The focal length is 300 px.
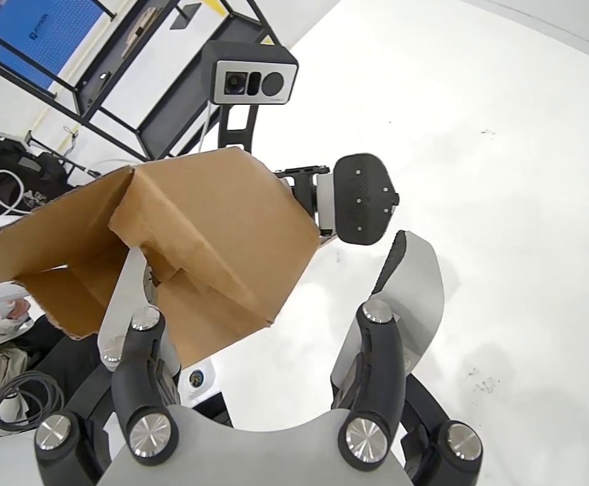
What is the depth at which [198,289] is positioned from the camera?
129mm

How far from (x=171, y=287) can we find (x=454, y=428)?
11.6 centimetres

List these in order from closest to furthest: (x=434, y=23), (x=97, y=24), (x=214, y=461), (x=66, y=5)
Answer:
1. (x=214, y=461)
2. (x=434, y=23)
3. (x=66, y=5)
4. (x=97, y=24)

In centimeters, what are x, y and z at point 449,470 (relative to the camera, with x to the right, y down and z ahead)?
(3.6, 5.3, 6.8)

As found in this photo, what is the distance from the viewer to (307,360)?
0.359 meters

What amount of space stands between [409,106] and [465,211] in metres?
0.164

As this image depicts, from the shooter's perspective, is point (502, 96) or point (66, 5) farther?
point (66, 5)

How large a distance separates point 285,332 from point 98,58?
1.407 metres

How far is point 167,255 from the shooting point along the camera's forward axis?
12.7 cm

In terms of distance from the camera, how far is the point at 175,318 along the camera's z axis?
135 millimetres

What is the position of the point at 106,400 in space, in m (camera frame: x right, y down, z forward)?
(-0.054, 0.046, 0.080)

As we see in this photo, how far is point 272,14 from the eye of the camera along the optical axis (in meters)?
1.688

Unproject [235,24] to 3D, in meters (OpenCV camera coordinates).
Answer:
(-0.274, -1.004, 1.249)

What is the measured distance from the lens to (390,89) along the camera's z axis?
0.405 m

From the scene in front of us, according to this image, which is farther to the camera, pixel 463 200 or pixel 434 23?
pixel 434 23

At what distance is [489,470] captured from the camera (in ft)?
0.823

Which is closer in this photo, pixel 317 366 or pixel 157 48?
pixel 317 366

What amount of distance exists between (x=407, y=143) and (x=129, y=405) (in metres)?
0.393

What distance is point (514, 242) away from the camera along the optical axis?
11.44 inches

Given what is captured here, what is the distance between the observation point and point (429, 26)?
15.75 inches

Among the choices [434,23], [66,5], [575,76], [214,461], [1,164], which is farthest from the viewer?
[66,5]

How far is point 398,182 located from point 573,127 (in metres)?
0.181

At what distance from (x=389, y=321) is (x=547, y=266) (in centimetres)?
28.6
